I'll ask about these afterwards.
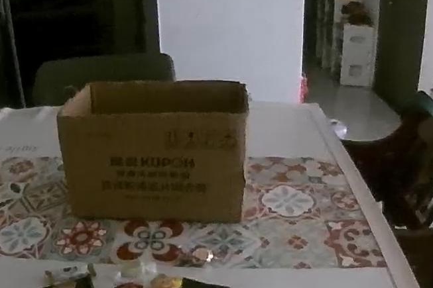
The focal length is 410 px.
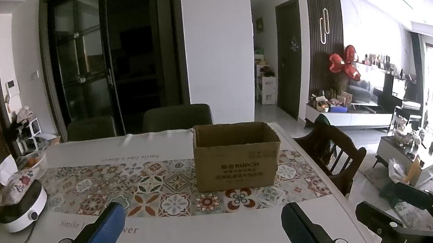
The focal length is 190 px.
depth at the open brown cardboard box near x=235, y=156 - 48.5 cm
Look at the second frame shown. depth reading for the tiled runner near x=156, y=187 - 58.2 cm
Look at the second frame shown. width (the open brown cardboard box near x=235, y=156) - 22.6 cm
